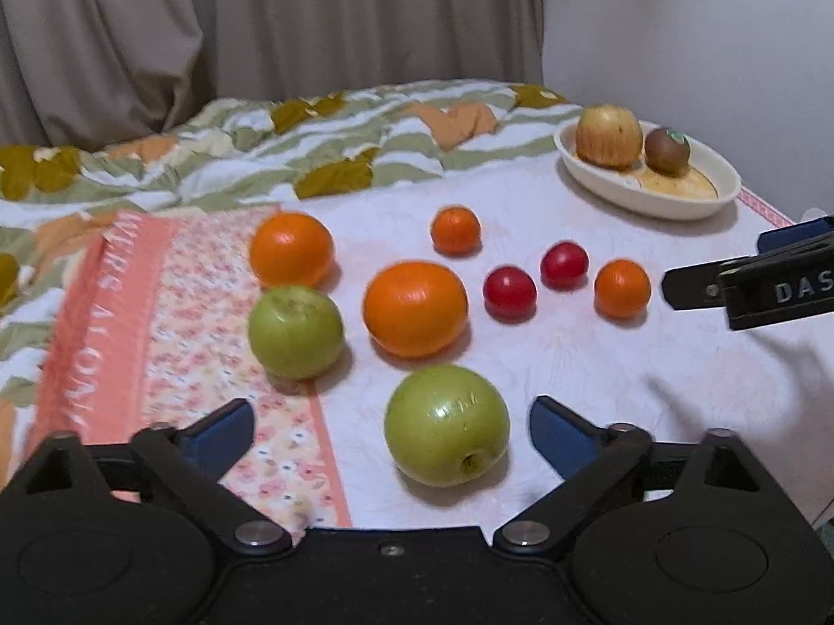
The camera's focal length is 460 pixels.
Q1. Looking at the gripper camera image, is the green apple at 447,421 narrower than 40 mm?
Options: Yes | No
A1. No

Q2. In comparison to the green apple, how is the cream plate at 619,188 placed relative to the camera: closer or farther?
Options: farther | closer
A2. farther

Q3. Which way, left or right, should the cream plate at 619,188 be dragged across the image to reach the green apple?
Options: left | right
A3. left

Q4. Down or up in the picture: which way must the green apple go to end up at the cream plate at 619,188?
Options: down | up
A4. up

